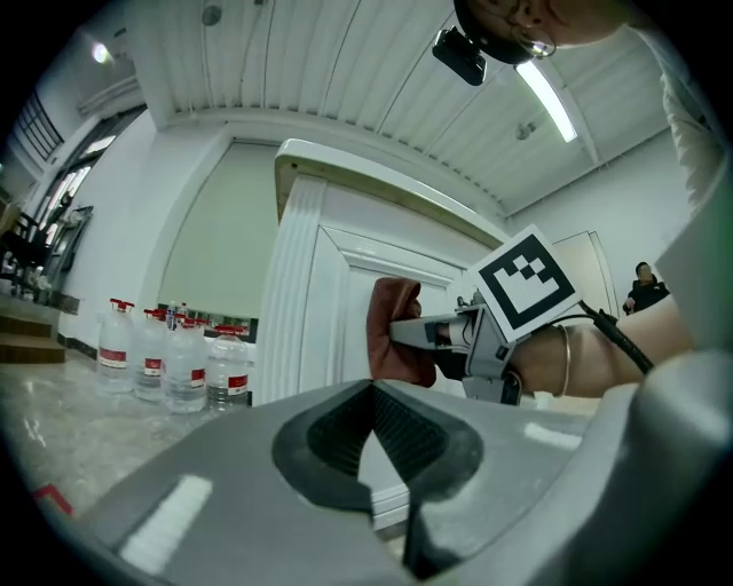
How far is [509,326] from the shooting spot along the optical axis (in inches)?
3.83

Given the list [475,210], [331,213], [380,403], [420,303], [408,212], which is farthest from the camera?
[475,210]

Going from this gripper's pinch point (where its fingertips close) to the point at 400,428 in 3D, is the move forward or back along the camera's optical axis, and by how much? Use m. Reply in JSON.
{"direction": "back", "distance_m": 0.033}

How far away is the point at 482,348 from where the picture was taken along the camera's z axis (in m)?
0.113

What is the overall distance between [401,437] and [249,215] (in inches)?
71.10

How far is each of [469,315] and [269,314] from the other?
0.203m

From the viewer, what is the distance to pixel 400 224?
29.0cm

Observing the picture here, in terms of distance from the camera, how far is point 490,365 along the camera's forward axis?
0.356 feet

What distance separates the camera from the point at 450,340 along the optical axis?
0.151 meters

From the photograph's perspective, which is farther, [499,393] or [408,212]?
[408,212]

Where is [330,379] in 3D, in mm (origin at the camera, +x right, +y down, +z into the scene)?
(-44, 102, 192)

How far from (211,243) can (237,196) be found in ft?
1.755

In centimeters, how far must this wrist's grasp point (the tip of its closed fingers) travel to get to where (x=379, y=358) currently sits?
10.5

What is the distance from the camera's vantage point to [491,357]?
10.7 centimetres

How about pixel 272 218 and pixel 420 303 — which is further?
pixel 272 218

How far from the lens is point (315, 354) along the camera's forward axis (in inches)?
7.57

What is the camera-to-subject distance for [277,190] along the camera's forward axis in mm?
263

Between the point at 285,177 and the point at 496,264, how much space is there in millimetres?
314

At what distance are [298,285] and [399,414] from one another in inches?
6.85

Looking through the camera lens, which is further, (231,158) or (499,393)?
(231,158)

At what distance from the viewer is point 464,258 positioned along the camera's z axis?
0.346 metres

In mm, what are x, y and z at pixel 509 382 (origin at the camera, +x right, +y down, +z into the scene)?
(121, 76, 113)

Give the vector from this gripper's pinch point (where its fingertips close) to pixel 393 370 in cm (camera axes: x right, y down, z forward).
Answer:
(2.5, 4.1, 9.3)

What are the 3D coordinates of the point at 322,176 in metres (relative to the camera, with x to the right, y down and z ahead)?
(-0.072, -0.190, 0.243)

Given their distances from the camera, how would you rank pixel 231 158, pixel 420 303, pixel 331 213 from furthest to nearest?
pixel 231 158 → pixel 420 303 → pixel 331 213

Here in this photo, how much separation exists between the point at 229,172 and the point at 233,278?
1222mm

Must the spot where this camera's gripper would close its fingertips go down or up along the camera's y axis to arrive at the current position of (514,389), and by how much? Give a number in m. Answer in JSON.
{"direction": "down", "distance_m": 0.029}
